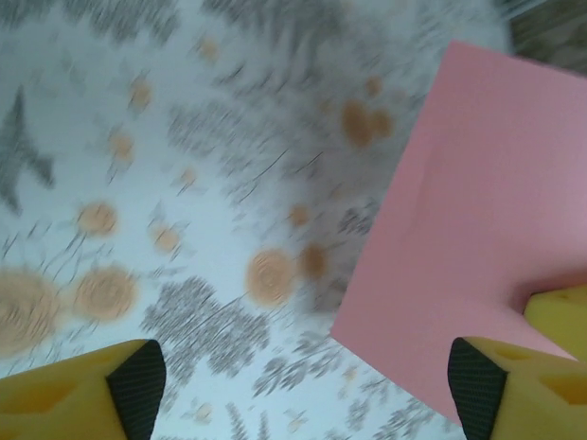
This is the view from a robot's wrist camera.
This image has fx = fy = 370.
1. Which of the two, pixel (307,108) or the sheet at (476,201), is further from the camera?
Pixel (307,108) is more distant.
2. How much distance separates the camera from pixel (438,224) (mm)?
Looks like 195 mm.
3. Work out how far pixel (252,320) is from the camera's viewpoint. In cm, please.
About 24.7 cm from the camera.
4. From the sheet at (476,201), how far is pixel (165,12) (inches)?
Straight line: 8.7 in.
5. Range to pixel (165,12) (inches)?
Depth: 9.3 in.
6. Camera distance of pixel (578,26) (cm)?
Around 64.2 cm.
